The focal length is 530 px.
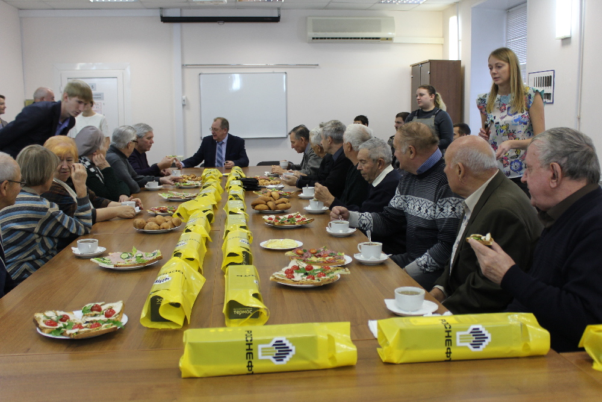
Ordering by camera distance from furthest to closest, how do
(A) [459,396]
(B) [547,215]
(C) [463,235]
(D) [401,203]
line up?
1. (D) [401,203]
2. (C) [463,235]
3. (B) [547,215]
4. (A) [459,396]

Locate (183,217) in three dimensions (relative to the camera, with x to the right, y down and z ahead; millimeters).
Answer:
(-678, 97, 3059)

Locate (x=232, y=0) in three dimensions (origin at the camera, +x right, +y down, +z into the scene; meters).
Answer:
(-1.06, -3.07, 8.13)

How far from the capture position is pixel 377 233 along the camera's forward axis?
315 cm

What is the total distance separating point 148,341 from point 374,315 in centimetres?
66

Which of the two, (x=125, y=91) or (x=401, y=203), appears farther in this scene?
(x=125, y=91)

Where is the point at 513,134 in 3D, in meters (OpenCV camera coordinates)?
(1.43, -0.45, 3.58)

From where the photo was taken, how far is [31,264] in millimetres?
2527

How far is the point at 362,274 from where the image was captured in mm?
2055

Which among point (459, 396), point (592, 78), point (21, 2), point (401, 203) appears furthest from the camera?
point (21, 2)

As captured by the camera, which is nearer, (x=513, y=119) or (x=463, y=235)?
(x=463, y=235)

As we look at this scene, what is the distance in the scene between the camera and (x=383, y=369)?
1.26 meters

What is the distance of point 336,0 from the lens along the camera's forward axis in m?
8.37

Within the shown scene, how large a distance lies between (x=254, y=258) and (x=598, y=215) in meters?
1.33

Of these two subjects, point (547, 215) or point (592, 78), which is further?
point (592, 78)

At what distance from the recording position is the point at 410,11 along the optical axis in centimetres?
912

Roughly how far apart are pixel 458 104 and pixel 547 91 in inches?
89.8

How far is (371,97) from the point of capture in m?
9.38

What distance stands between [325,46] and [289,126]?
4.90ft

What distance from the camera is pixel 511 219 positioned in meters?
2.00

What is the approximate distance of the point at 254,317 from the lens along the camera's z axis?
1539mm

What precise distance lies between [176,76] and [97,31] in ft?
4.80

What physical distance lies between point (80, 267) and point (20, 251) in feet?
1.63
